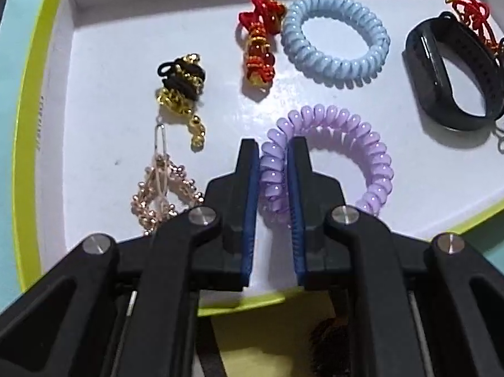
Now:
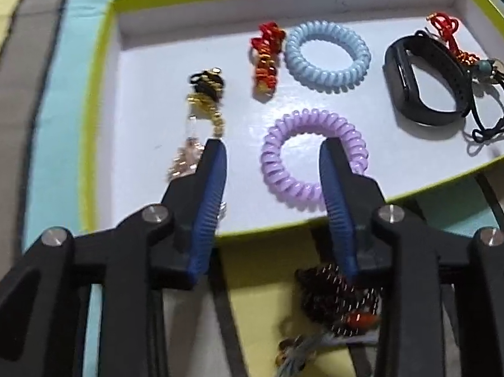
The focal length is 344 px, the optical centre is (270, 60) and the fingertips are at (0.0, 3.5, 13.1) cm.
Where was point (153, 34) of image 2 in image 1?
[116, 6]
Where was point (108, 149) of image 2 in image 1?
[55, 164]
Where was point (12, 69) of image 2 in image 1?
out of view
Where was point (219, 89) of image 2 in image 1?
[198, 84]
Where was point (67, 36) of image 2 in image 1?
[11, 11]
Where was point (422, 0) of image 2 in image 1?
out of view
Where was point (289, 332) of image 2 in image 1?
out of view
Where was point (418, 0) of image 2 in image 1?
out of view
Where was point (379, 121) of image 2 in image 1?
[402, 125]
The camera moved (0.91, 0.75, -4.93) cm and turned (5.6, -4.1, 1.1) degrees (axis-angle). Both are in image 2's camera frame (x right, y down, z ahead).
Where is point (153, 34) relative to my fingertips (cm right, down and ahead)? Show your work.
In image 1: (116, 6)
Lens distortion: too large to triangulate
Depth: about 22.3 cm
Right of the camera: about -7.9 cm
Down from the camera: about -1.8 cm
From the fingertips = (right, down, depth) - fingertips = (-7.9, -1.8, 22.3) - (0.0, 3.5, 13.1) = (-7.9, -5.3, 9.2) cm
Between the fingers? no
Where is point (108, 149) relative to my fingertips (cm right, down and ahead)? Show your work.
In image 1: (55, 164)
Lens distortion: too large to triangulate
Depth: about 15.9 cm
Right of the camera: about -8.4 cm
Down from the camera: about 4.6 cm
From the fingertips = (right, down, depth) - fingertips = (-8.4, 4.6, 15.9) - (0.0, 3.5, 13.1) = (-8.4, 1.1, 2.8) cm
Between the fingers? no
